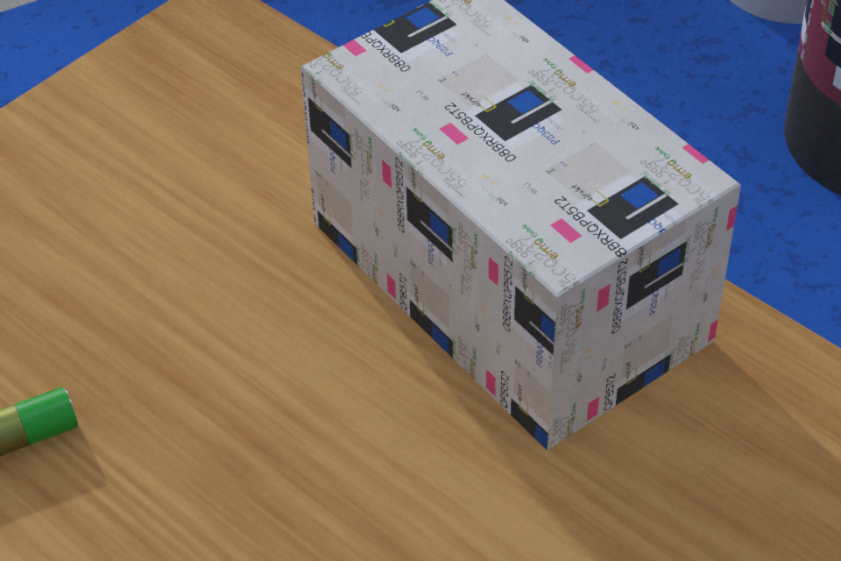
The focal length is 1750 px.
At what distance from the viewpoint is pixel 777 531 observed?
544 mm

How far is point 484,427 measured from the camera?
22.57 inches

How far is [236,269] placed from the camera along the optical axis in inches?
24.49

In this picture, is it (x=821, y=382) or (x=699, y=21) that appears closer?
(x=821, y=382)

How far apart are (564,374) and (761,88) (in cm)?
19.6

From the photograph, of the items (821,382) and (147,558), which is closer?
(147,558)

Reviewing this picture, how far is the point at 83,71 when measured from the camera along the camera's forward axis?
695mm

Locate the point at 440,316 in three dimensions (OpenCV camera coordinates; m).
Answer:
(0.007, 0.012, 0.584)

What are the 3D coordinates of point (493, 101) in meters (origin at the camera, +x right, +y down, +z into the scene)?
(0.024, -0.058, 0.566)

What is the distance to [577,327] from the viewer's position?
0.53 metres

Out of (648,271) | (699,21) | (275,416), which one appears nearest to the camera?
(648,271)

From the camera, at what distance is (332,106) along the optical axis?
57.5 centimetres

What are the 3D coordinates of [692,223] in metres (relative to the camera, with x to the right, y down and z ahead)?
(0.083, -0.017, 0.536)

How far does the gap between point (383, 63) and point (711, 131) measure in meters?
0.15

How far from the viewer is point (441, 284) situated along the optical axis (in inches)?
22.50

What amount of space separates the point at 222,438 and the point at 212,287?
67mm

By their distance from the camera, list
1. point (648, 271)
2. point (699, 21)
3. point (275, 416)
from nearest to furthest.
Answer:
point (648, 271)
point (275, 416)
point (699, 21)

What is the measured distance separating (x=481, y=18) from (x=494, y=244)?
0.338 ft

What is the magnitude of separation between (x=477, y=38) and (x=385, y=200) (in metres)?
0.06

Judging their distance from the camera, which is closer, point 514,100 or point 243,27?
point 514,100

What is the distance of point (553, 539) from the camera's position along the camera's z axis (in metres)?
0.54

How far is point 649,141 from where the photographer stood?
553 mm

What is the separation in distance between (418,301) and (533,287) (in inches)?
3.22
